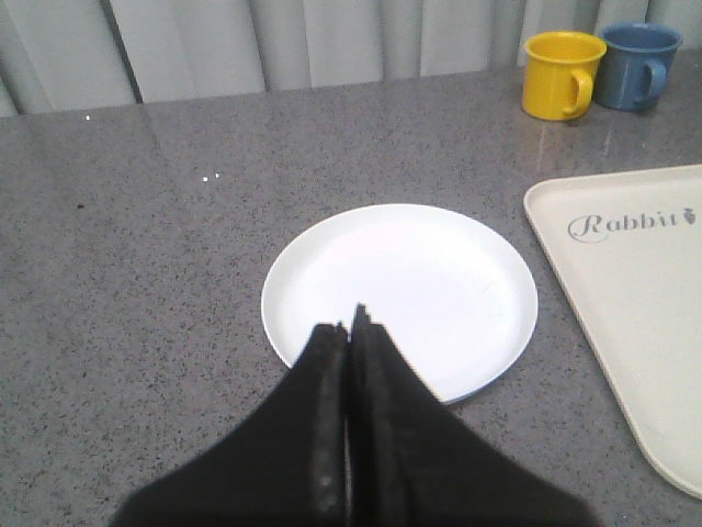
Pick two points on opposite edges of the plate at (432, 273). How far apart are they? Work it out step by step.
True span ≈ 18.3 cm
Edges: (272, 265), (533, 326)
Apparent span = sqrt((533 - 272)^2 + (326 - 265)^2) = 268 px
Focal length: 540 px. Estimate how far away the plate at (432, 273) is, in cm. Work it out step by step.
Depth = focal length * true span / apparent span = 540 * 18.3 / 268 = 36.9 cm
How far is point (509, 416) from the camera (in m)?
0.312
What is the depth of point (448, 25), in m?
0.642
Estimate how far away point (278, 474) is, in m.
0.064
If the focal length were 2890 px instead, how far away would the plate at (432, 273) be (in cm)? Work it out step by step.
Depth = focal length * true span / apparent span = 2890 * 18.3 / 268 = 197.3 cm
